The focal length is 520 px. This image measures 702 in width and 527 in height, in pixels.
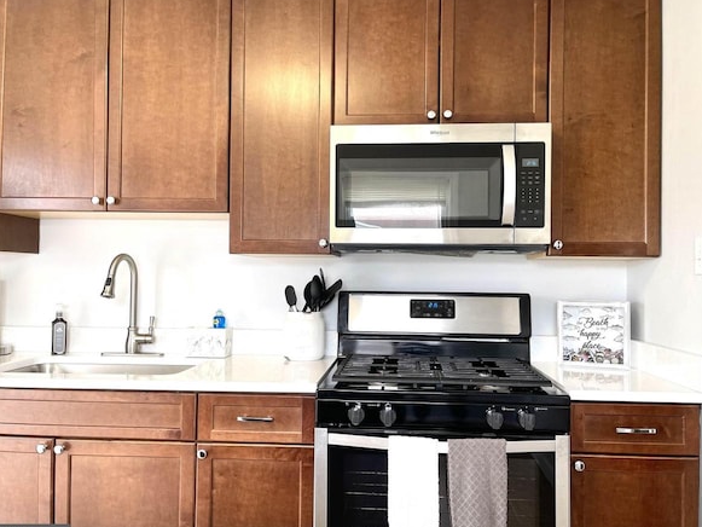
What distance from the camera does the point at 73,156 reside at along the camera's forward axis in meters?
2.03

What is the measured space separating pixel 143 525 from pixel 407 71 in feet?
5.87

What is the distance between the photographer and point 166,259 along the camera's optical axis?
232 centimetres

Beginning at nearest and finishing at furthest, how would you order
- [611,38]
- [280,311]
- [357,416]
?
[357,416], [611,38], [280,311]

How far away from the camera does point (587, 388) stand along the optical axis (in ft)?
5.20

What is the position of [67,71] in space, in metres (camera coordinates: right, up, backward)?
(-1.10, 0.74, -2.03)

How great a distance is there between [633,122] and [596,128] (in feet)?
0.44

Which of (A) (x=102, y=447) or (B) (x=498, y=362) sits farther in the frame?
(B) (x=498, y=362)

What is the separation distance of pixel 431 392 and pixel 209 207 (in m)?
1.07

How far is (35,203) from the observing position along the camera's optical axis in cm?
204

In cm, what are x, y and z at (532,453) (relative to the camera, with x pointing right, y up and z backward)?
(54, -57, -154)

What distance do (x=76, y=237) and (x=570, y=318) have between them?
215 cm

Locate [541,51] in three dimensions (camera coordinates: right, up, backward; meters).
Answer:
(0.70, 0.77, -1.87)

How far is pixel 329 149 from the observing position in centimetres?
193

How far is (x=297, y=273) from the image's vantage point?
2273 mm

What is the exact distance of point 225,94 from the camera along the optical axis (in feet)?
6.48

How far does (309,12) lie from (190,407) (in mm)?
1477

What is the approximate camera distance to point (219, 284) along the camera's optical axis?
2.30 m

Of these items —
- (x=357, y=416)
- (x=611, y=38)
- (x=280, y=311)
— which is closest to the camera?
(x=357, y=416)

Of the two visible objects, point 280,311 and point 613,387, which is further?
point 280,311

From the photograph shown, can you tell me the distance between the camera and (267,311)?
2.28 m

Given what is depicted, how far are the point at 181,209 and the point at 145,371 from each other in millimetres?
715
